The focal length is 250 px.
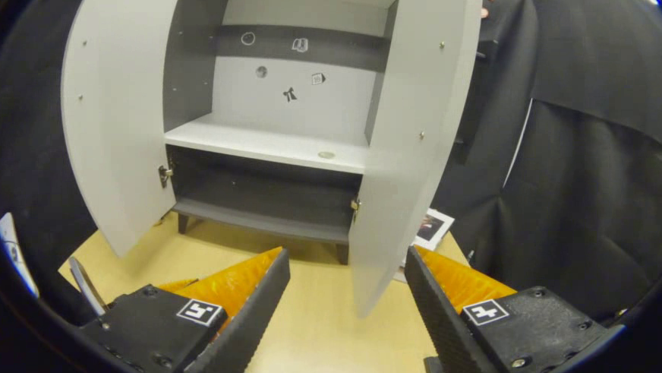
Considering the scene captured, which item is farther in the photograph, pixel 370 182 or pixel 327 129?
pixel 327 129

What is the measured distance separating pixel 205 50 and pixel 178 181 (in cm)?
41.0

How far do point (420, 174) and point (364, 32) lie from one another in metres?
0.543

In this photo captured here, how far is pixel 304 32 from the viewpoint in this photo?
53.3cm

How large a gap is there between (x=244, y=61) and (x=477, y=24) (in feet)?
2.095

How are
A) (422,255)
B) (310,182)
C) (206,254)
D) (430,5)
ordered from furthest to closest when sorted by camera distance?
(310,182) → (206,254) → (430,5) → (422,255)

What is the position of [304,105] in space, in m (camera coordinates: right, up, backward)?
(-0.078, 0.256, -0.651)

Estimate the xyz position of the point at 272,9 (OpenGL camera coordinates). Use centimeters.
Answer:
(-17.5, 54.7, -49.2)

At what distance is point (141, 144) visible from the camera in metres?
0.385

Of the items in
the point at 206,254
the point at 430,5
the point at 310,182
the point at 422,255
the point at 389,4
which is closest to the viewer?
the point at 422,255

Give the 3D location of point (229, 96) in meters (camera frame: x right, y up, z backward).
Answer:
(-0.308, 0.294, -0.639)

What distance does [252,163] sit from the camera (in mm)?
763

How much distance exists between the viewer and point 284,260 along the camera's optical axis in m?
0.145

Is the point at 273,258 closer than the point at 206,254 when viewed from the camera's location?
Yes

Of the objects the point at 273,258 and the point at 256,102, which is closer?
the point at 273,258

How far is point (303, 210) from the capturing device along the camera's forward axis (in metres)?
0.681

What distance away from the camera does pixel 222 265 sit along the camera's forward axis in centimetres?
56.9

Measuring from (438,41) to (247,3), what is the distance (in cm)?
62.7

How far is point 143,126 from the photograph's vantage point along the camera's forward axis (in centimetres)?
37.5

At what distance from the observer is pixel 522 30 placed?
62.0 cm

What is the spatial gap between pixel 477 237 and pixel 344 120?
1068mm

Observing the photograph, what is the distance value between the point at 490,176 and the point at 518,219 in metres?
0.284

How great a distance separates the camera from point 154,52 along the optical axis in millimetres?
317
